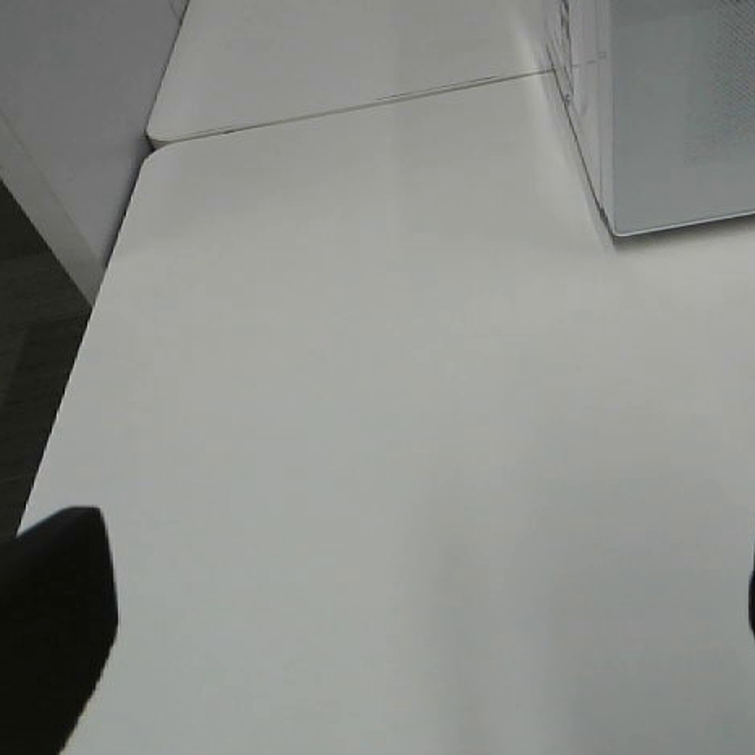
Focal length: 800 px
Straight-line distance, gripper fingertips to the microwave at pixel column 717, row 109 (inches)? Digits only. 15.2
